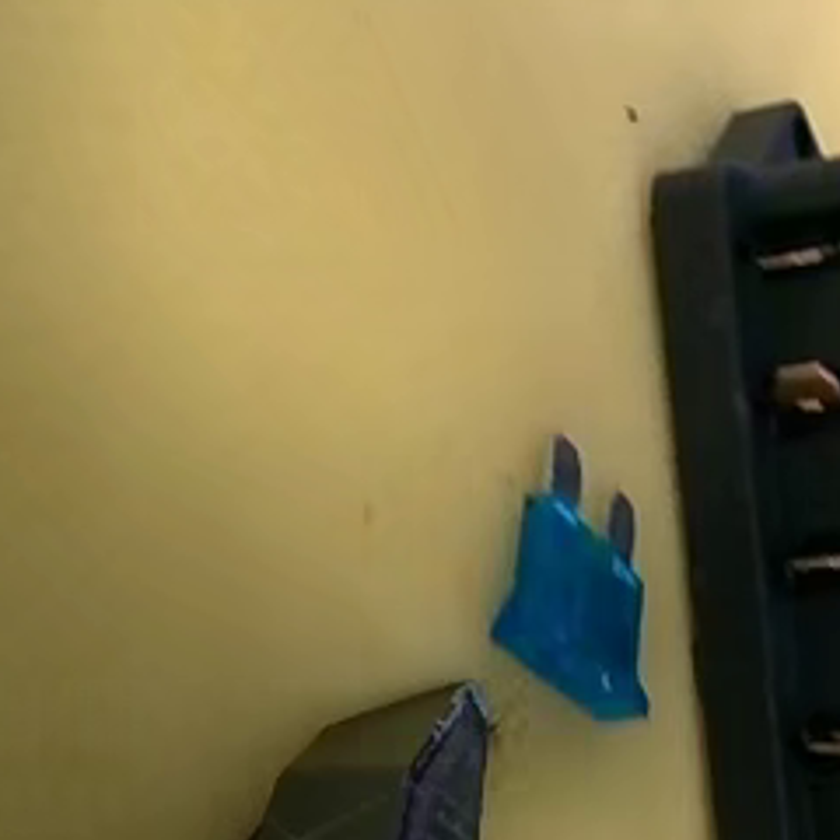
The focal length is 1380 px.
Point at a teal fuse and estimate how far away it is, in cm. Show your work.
Position in the image: (568, 603)
Opposite edges: (557, 435), (572, 701)
Apparent span = sqrt((572 - 557)**2 + (701 - 435)**2) = 266 px
True span ~ 2.3 cm
Distance from the camera = focal length * true span / apparent span = 1380 * 2.3 / 266 = 11.9 cm
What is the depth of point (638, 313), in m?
0.135
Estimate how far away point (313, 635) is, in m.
0.090
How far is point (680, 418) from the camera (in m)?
0.135
